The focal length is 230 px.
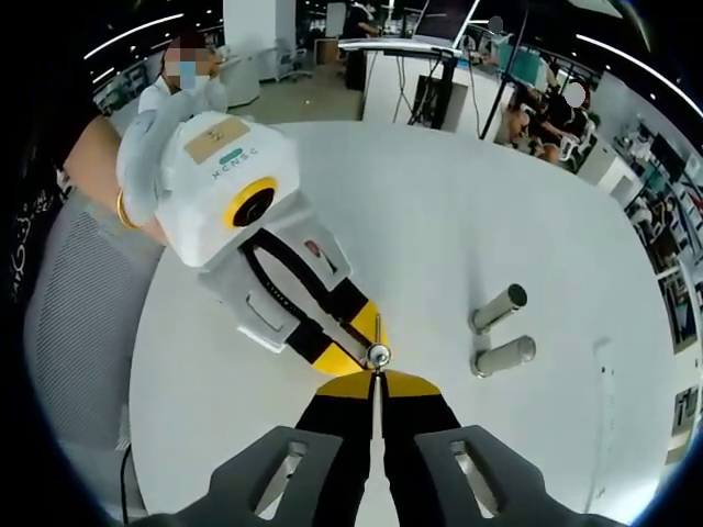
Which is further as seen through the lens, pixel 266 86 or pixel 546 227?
pixel 266 86

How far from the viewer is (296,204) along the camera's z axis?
137 mm

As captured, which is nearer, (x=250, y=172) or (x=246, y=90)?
(x=250, y=172)

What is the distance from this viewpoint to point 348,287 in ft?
0.486

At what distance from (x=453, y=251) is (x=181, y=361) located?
0.985ft

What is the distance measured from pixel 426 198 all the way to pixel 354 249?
123 millimetres

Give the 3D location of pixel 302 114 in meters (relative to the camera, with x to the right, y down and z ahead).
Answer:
(-0.644, -1.559, 1.929)

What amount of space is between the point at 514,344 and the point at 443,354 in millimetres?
66

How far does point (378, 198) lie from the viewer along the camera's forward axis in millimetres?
274

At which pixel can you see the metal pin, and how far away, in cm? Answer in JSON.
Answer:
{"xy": [379, 354], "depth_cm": 12.9}

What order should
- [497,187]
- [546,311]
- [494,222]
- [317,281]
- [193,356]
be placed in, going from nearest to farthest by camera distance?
[317,281]
[193,356]
[546,311]
[494,222]
[497,187]

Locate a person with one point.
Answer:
[188, 66]

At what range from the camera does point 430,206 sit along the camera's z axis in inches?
10.75

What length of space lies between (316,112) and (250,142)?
248.6 centimetres

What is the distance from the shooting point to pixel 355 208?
262mm

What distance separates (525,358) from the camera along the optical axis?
0.122 metres

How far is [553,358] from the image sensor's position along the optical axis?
179 millimetres

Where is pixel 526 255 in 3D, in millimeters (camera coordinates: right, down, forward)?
(205, -17, 248)

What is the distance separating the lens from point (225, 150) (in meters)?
0.063
